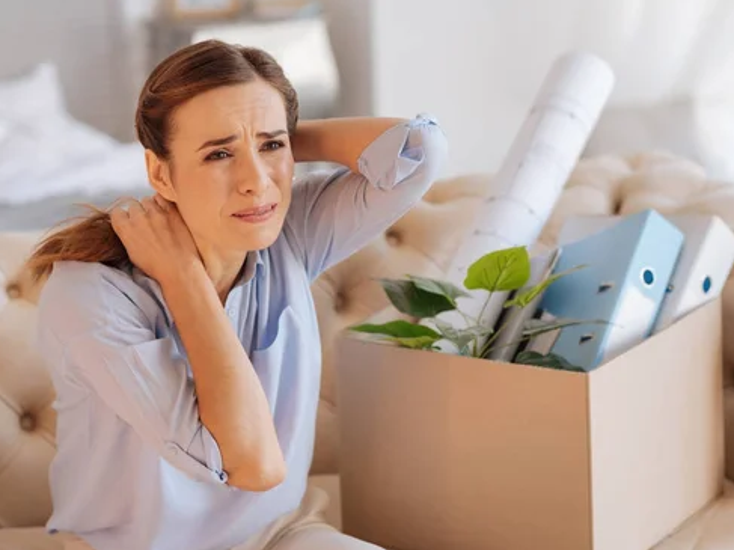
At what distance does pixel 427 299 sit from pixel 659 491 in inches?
15.1

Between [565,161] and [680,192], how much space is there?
29 cm

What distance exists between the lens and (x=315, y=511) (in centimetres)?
169

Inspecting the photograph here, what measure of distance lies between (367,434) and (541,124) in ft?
1.81

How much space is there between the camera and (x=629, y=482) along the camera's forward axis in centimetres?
157

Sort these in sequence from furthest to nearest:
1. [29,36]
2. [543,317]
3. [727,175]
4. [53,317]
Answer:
[29,36]
[727,175]
[543,317]
[53,317]

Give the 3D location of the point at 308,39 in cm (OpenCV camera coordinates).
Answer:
(-23, -91, 501)

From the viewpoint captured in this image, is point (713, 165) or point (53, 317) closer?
point (53, 317)

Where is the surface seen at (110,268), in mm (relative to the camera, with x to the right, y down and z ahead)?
(-282, -7, 1418)

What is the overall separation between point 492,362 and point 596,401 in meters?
0.13

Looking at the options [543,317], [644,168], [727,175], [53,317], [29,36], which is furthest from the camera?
[29,36]

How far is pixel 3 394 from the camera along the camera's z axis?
1846mm

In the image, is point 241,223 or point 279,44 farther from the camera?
point 279,44

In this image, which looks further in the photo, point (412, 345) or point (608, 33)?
point (608, 33)

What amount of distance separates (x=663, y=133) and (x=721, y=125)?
7.2 inches

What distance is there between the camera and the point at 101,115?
5.13m

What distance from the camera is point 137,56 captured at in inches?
205

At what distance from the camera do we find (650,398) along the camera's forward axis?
62.3 inches

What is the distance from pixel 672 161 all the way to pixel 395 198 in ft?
2.71

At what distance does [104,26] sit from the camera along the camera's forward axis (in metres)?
5.10

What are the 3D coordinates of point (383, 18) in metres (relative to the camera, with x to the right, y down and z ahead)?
(0.06, -0.99, 4.98)

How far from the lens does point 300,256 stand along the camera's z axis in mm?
1601

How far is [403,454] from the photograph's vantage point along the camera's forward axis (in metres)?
1.65
